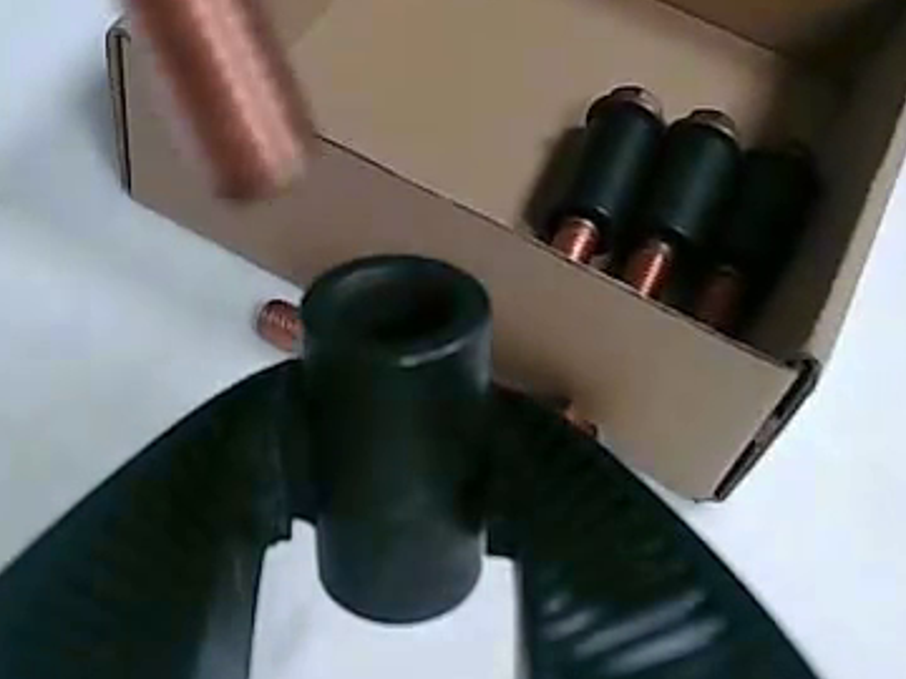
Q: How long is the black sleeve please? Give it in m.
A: 0.042
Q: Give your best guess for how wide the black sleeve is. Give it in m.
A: 0.019
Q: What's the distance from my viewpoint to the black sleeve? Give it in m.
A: 0.115
